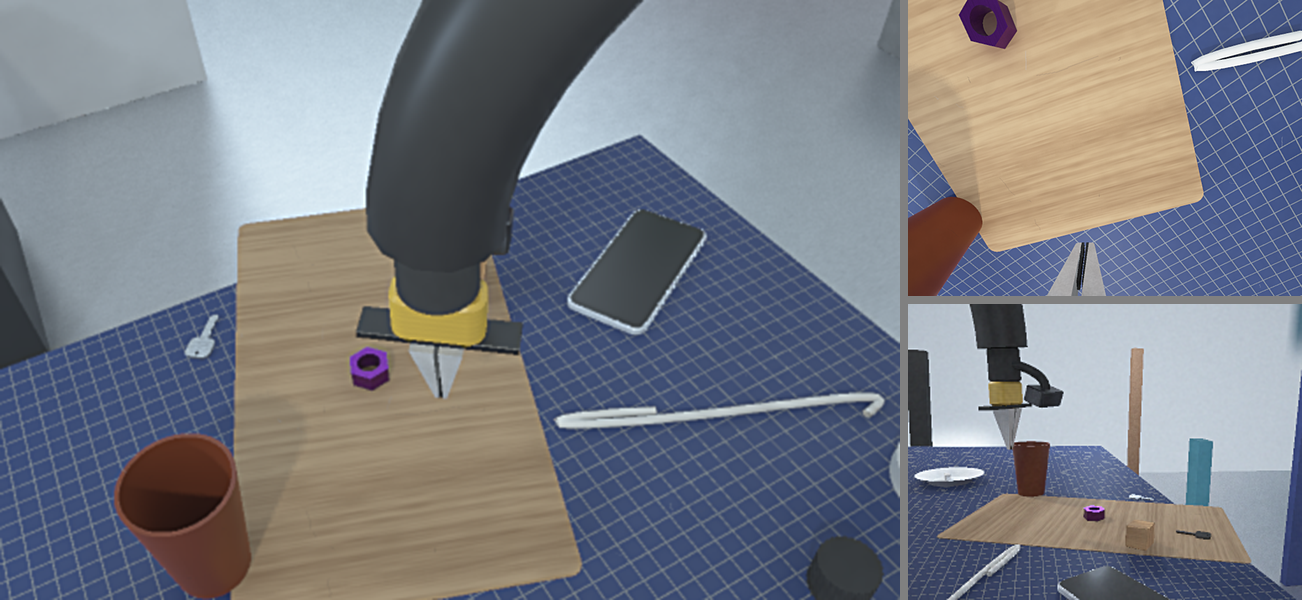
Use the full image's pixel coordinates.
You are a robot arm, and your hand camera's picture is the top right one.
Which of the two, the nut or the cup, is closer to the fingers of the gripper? The cup.
